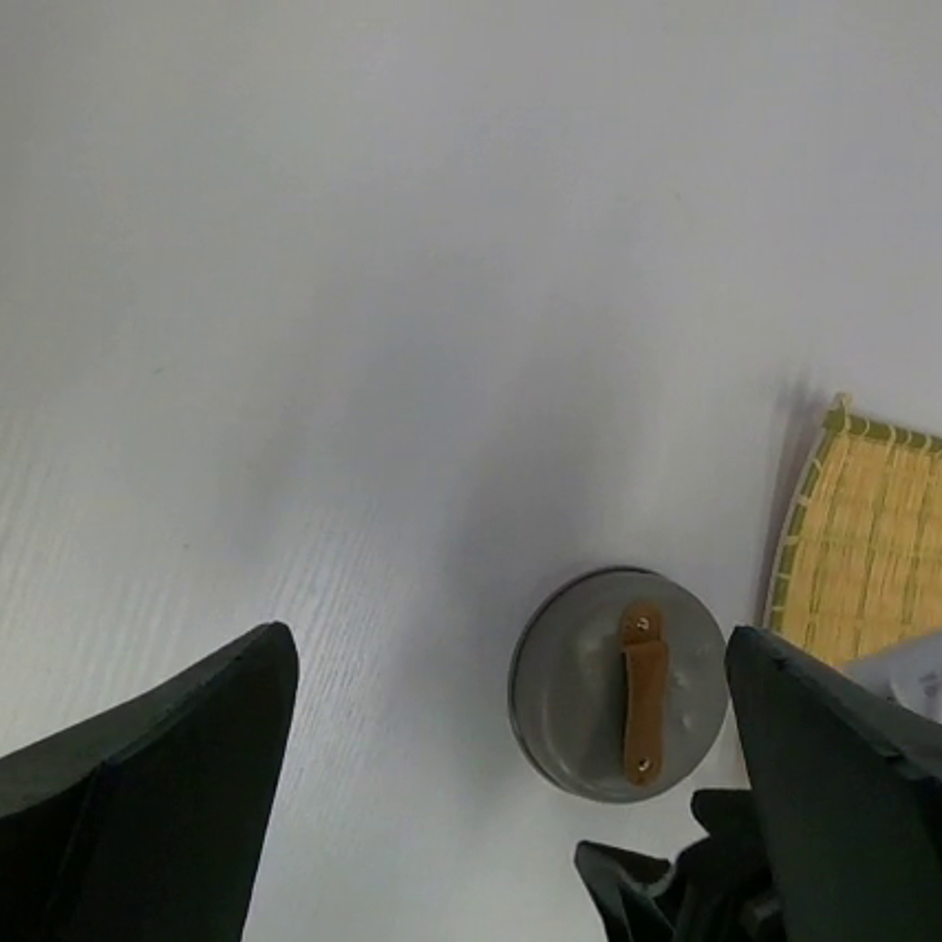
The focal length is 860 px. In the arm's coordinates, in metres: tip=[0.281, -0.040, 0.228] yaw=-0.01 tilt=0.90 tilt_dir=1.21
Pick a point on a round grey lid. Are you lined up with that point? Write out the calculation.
Round grey lid: pixel (565, 673)
Spot straight below the gripper: (309, 562)
Gap right in the picture ≈ 0.105 m
Gap up in the picture ≈ -0.048 m
Picture right, in the arm's axes = (cos(yaw), sin(yaw)) = (cos(-0.01), sin(-0.01)) = (1.000, -0.010)
Picture up, in the arm's axes = (-sin(yaw), cos(yaw)) = (0.010, 1.000)
Move = gap right × picture right + gap up × picture up = 0.105 × (1.000, -0.010) + (-0.048) × (0.010, 1.000) = (0.105, -0.049) m
New position = tip + move = (0.281, -0.040) + (0.105, -0.049) = (0.386, -0.089) m
Distance to move = √(0.105² + (-0.049)²) = 0.116 m
Lined up (within 0.02 m)? 0.116 ≥ 0.02, so no
